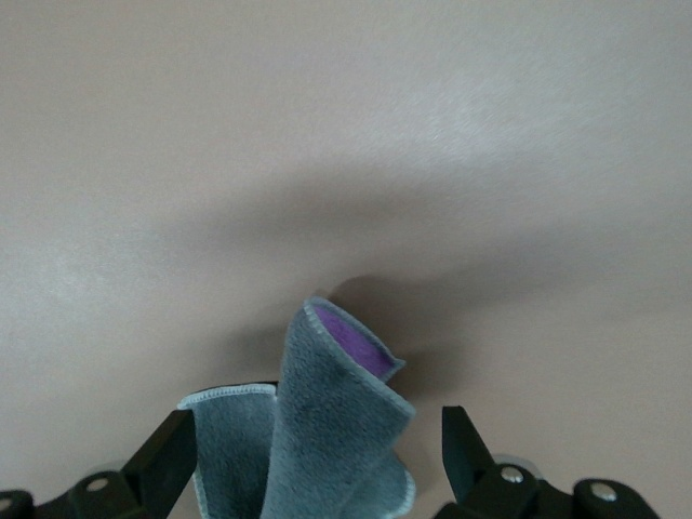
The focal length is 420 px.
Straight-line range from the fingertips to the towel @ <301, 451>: 1.8 in.
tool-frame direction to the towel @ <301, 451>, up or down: Down.
